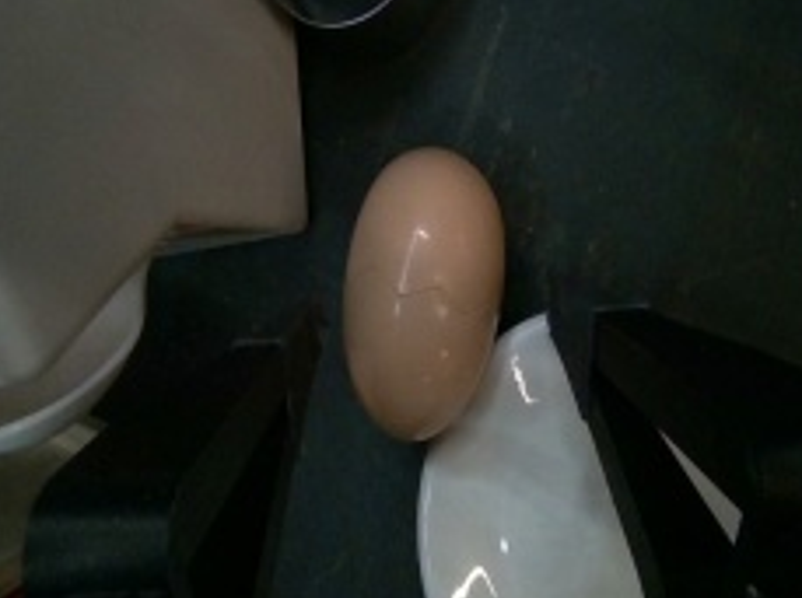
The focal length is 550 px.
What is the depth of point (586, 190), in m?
0.184
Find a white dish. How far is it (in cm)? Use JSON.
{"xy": [565, 526], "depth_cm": 16.4}
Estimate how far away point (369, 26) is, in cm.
17.6
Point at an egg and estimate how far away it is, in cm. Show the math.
Pixel: (422, 295)
Edges: (344, 293), (502, 293)
Apparent size = 502 - 344 = 158 px
Physical size ≈ 4.5 cm
Depth = focal length × physical size / apparent size = 550 × 4.5 / 158 = 15.7 cm
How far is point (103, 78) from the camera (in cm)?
11.0
